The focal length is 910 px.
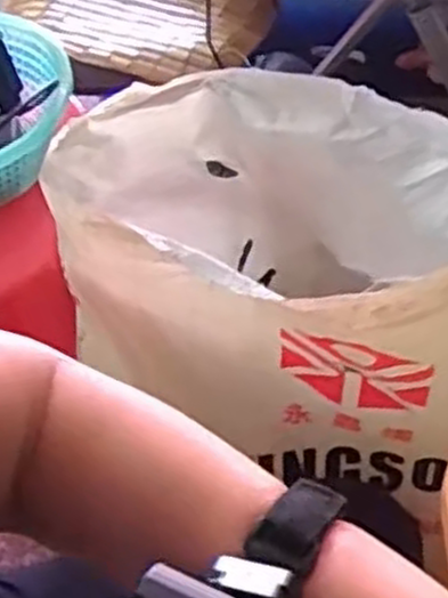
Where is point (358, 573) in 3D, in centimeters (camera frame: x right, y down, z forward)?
(4.9, 10.1, 33.7)

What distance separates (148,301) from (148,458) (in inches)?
12.29

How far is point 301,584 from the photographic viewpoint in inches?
13.31

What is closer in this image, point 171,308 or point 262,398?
point 171,308

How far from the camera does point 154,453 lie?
393 millimetres

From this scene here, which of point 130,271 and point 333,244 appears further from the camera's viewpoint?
point 333,244

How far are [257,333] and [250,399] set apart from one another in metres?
0.10

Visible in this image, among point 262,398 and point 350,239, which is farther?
point 350,239

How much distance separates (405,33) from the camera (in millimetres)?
1499

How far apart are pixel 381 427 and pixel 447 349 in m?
0.12

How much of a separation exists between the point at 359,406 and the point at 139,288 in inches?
7.94

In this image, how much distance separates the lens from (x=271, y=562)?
13.39 inches

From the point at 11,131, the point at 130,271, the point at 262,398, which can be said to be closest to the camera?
the point at 130,271

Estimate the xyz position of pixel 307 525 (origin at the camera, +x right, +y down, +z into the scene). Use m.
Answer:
(0.032, 0.086, 0.347)

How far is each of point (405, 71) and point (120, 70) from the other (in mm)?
662

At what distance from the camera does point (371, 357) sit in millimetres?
649

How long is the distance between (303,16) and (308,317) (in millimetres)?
1045

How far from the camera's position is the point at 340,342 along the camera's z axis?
64.6 cm

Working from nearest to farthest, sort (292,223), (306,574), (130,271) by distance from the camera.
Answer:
(306,574) < (130,271) < (292,223)

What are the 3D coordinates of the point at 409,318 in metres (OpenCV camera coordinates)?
(0.124, 0.013, 0.614)

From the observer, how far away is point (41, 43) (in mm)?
937

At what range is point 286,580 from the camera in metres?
0.33

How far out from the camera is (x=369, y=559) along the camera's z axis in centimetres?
34.3
